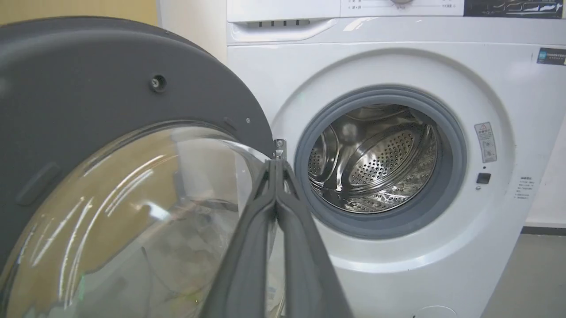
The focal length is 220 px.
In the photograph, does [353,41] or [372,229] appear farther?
[372,229]

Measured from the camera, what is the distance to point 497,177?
40.2 centimetres

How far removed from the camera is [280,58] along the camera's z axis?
39.1 cm

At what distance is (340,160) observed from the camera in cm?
84.3

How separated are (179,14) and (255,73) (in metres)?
0.183

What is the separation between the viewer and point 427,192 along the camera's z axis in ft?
1.542

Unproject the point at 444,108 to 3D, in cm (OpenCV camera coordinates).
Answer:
(29.7, -8.3, 38.5)

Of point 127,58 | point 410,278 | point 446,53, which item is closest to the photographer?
point 127,58

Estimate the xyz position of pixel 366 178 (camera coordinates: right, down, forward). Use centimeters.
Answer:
(31.9, 9.1, 81.0)

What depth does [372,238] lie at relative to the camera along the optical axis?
497mm

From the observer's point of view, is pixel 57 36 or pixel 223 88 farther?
pixel 223 88

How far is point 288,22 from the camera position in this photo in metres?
0.376

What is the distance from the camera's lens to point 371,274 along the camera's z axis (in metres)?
0.508

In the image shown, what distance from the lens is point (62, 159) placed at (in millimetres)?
152

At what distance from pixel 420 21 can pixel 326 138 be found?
498 mm

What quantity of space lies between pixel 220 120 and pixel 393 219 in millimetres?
440

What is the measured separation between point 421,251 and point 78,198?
0.606 m

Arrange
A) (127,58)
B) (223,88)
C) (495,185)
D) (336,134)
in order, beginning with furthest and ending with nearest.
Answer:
1. (336,134)
2. (495,185)
3. (223,88)
4. (127,58)

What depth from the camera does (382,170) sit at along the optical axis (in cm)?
77.2

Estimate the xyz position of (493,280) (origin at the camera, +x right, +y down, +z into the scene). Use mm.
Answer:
(484, 290, 462)

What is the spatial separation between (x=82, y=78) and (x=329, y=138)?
733mm

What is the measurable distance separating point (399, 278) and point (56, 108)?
651mm
